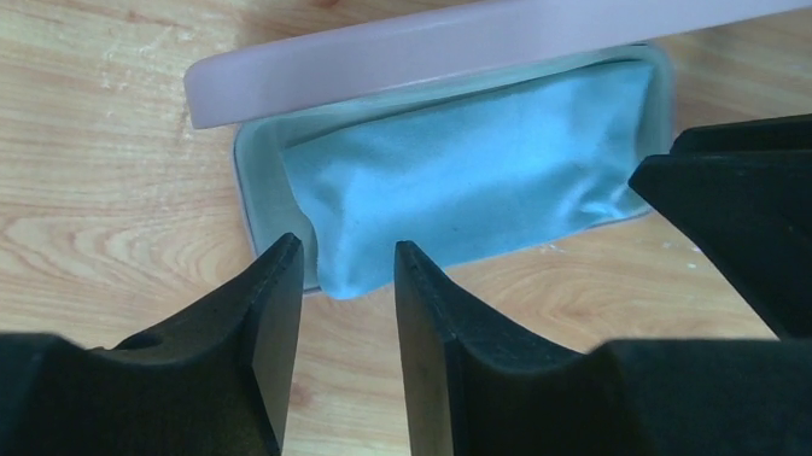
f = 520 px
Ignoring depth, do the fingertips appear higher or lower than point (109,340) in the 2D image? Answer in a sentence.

The fingertips are higher in the 2D image.

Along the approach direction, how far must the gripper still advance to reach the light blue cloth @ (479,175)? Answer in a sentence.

I'd say 4.7 centimetres.

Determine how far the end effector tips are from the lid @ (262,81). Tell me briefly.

My estimate: 6.2 centimetres.

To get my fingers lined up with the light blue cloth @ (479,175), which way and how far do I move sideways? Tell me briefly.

Close to 4.9 centimetres right.

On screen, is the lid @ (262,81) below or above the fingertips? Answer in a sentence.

The lid @ (262,81) appears above the fingertips in the shot.

